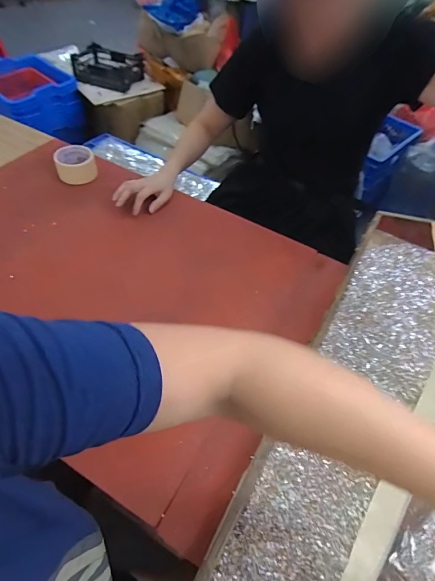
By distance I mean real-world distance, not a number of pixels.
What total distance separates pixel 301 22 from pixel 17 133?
2.710ft

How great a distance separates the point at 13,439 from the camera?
0.189m

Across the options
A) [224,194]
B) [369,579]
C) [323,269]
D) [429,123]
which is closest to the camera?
[369,579]

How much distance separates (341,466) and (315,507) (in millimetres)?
66

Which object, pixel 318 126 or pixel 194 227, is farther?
pixel 318 126

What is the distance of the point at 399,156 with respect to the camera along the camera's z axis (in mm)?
1759

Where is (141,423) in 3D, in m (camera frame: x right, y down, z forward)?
(-0.051, 0.089, 0.237)

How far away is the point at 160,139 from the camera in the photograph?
7.197 feet

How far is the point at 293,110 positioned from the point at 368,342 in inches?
28.42

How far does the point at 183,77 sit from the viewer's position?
2.185m

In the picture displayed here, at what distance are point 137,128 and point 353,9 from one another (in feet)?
5.716

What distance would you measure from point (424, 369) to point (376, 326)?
10.2 centimetres

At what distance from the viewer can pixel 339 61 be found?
90.3 cm

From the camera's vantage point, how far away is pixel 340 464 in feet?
1.640

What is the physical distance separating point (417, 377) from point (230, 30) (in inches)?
85.56

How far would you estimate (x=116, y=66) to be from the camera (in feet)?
7.607

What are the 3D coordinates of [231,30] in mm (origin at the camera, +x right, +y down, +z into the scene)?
(82, -1480, 2028)

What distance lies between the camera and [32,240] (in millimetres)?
781

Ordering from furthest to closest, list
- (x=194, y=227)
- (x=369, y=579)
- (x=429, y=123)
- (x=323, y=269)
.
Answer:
(x=429, y=123)
(x=194, y=227)
(x=323, y=269)
(x=369, y=579)

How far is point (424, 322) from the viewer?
0.669m

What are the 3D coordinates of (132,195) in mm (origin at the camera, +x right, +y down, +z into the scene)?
(-194, -218, 815)

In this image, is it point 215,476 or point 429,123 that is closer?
point 215,476

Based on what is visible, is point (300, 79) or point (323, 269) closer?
point (323, 269)
